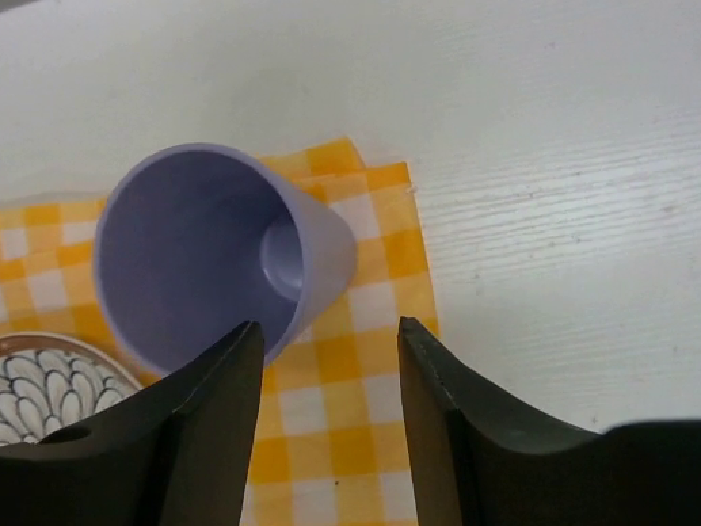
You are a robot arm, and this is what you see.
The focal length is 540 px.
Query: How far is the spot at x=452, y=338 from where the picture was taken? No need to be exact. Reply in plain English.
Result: 299 millimeters, roughly.
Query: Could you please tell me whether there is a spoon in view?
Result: No, there is no spoon in view.
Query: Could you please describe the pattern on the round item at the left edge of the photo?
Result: It has a pattern of pale, petal-like ovals against a darker background, with a brownish rim.
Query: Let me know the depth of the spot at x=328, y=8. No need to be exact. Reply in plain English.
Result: That's 322 millimeters.
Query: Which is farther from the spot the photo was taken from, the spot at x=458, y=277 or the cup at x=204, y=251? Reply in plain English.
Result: The spot at x=458, y=277, by depth.
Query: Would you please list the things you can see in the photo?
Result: Purple cup, checkered cloth, patterned round dish, black gripper fingers, white surface
